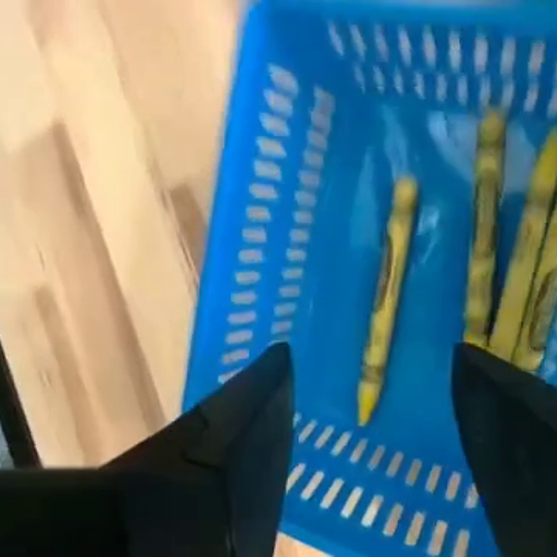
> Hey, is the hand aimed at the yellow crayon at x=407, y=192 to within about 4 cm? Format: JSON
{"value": true}
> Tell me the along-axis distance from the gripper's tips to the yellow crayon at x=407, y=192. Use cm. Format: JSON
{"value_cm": 8.3}
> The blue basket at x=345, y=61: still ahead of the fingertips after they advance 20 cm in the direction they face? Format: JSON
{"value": false}
